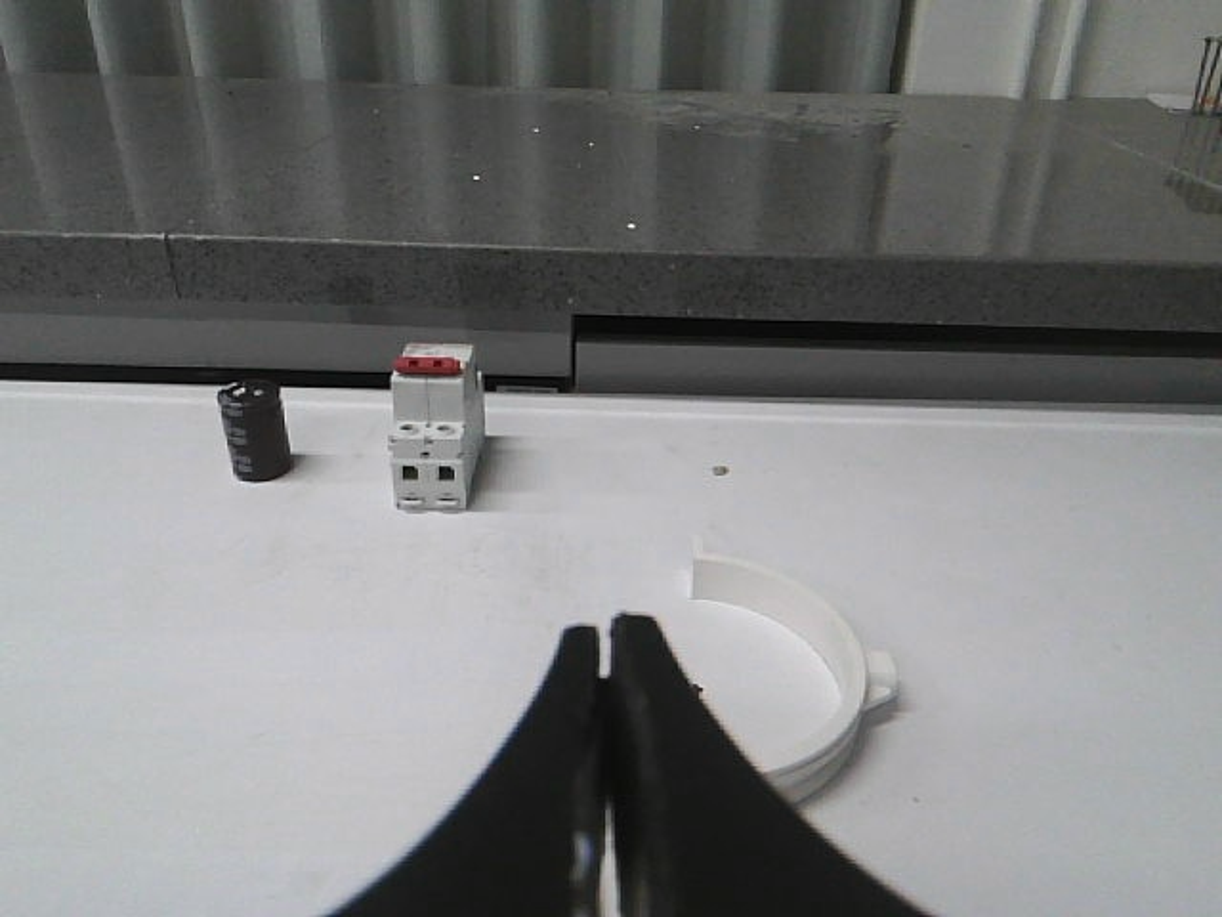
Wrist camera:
<question>How big is the black cylinder along its longest side in centimeters? A rough figure will do. Say it as you would aloud.</question>
<answer>Five centimetres</answer>
<question>camera to the black cylinder distance pls
Answer in centimeters. A rough figure will do. Say it as you would aloud.</question>
<answer>Forty-eight centimetres</answer>
